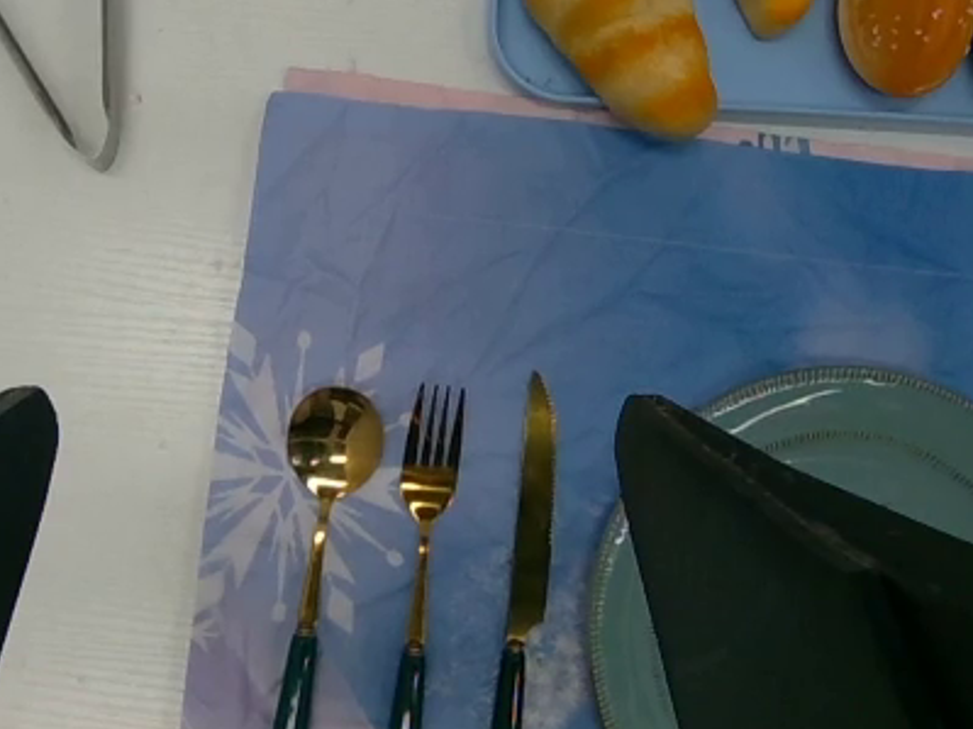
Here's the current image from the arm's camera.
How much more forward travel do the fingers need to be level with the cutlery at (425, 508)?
10.5 cm.

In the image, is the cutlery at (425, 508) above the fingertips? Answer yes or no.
No.

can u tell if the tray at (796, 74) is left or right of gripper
Right.

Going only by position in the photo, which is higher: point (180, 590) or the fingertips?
The fingertips.

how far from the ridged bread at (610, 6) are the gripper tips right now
29.8 cm.

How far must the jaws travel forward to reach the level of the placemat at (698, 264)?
19.7 cm.

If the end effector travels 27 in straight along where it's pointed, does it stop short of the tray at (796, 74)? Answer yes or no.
No.

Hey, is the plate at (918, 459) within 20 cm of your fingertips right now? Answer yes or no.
No.

